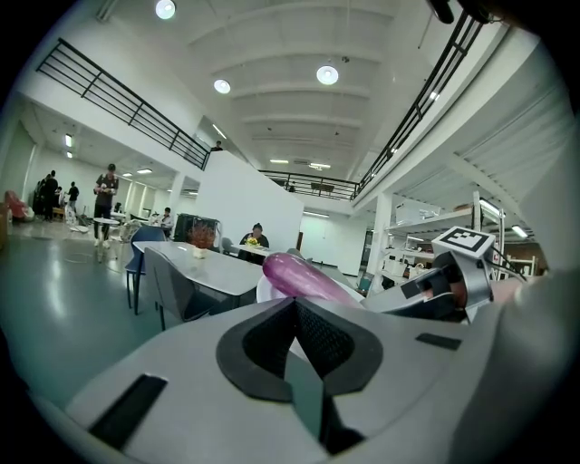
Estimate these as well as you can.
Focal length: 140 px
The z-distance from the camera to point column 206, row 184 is 451 cm.
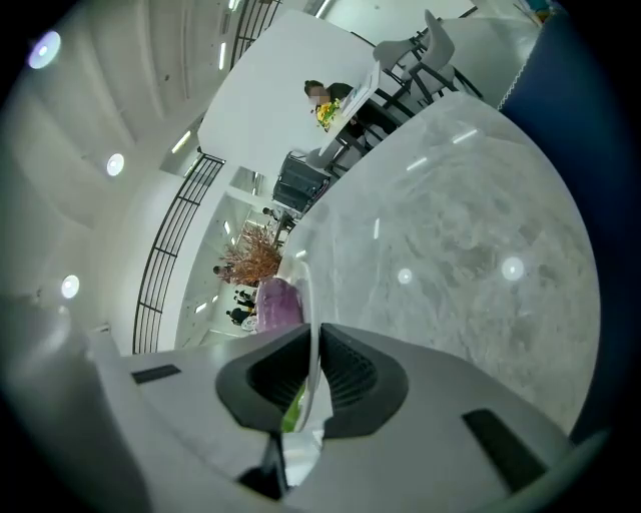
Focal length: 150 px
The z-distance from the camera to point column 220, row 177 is 379 cm.
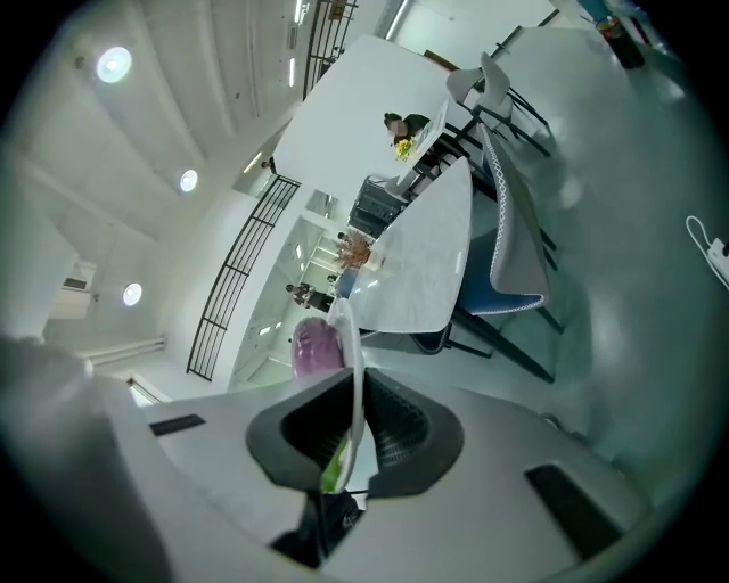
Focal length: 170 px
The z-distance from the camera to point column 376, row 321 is 68 cm.
